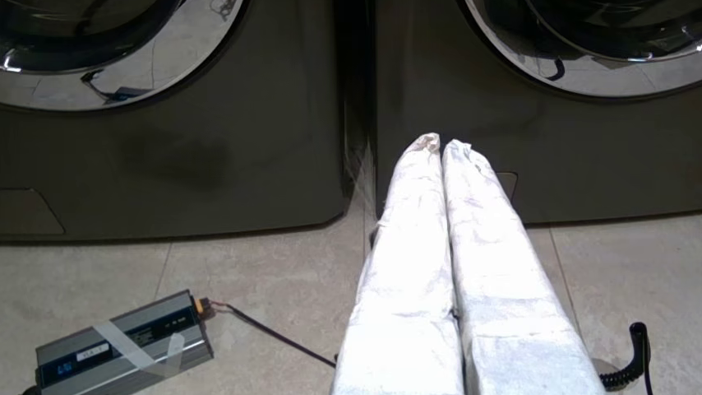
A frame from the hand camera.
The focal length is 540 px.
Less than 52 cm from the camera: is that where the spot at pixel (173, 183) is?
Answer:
no
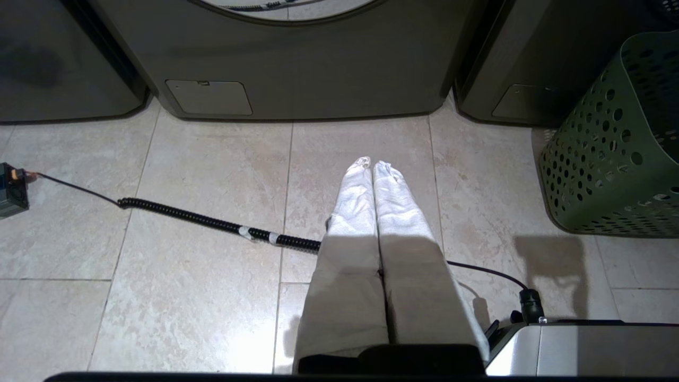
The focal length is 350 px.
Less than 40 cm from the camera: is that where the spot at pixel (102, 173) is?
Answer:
no
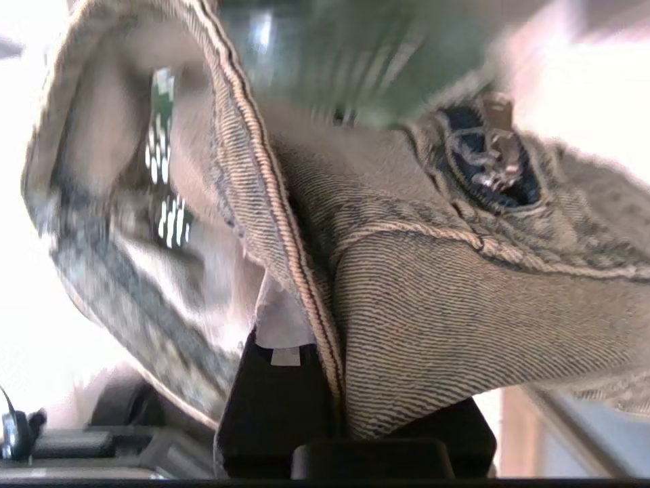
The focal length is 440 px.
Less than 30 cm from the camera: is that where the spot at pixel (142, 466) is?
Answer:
no
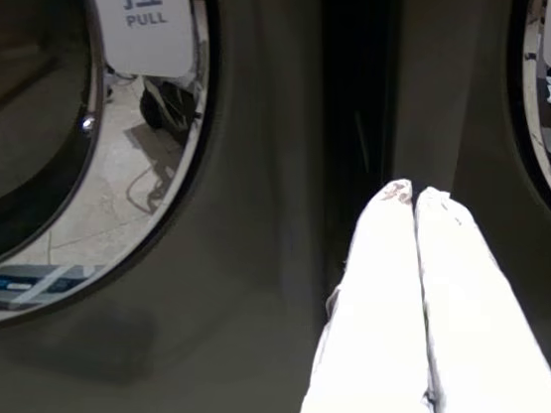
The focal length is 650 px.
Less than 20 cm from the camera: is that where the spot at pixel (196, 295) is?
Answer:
no
